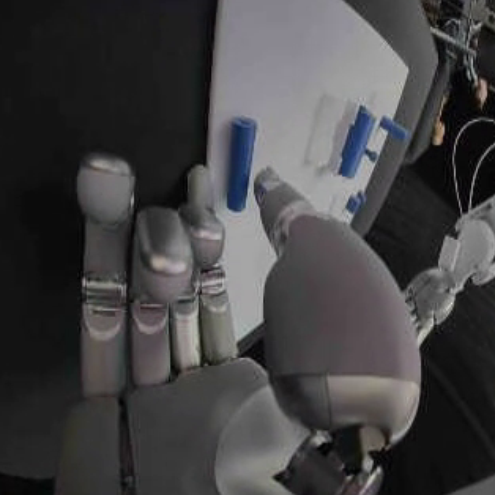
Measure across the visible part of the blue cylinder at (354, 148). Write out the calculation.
Physical size ≈ 6.0 cm
Opposite edges: (345, 176), (367, 110)
Apparent size = √((367 − 345)² + (176 − 110)²) = 70 px
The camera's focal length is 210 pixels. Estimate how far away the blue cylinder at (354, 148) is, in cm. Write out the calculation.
Depth = focal length × physical size ÷ apparent size = 210 × 6.0 ÷ 70 = 18.0 cm
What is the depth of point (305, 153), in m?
0.18
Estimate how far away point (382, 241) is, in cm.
137.5
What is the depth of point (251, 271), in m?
0.24
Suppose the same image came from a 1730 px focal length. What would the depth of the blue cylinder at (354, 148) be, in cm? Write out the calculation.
Depth = focal length × physical size ÷ apparent size = 1730 × 6.0 ÷ 70 = 148.3 cm
